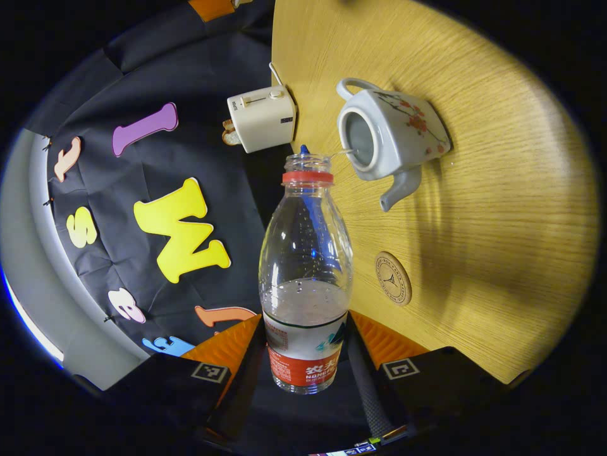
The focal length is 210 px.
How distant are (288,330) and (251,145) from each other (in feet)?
1.663

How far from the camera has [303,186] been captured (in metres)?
0.105

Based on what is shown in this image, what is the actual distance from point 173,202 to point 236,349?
662 mm

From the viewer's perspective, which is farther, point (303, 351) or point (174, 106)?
point (174, 106)

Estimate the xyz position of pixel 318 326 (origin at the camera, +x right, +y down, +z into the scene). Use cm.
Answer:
(0.8, 6.0, 9.7)

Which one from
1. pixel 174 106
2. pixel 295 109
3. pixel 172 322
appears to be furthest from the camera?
pixel 172 322

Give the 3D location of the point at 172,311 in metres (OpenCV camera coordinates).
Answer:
(-0.562, 0.402, 0.663)

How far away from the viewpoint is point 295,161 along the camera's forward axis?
0.352ft

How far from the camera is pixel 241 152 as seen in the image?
0.592 metres

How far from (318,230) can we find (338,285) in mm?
36

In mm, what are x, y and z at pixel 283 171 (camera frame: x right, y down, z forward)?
(-64, -204, 617)

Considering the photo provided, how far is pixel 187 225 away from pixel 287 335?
2.058 feet

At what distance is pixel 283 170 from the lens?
61.5cm

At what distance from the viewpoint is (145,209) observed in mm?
569

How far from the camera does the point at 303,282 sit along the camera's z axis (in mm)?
99

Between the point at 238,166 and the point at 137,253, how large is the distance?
0.557 m

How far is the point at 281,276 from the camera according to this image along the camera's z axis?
101 mm

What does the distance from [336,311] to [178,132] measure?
79.0 centimetres

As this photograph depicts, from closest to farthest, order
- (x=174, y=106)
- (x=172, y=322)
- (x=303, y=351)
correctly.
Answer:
(x=303, y=351)
(x=174, y=106)
(x=172, y=322)

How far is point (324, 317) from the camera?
98mm

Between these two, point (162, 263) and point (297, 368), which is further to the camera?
point (162, 263)

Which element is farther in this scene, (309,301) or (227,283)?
(227,283)

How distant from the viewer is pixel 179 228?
0.593 metres
